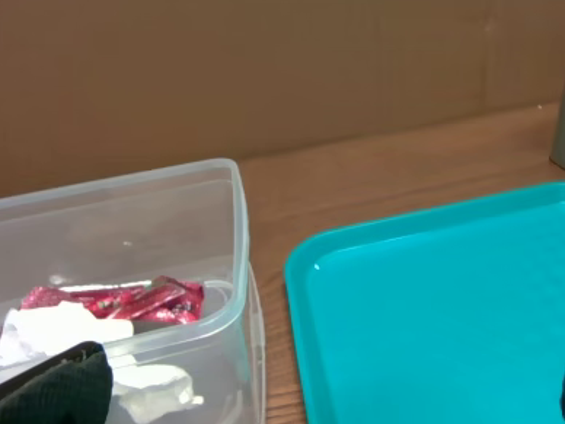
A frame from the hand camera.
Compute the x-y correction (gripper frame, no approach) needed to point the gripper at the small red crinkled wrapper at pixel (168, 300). 4.7 inches left, 5.3 inches down
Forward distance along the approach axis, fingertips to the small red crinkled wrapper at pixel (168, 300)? About 7.7 inches
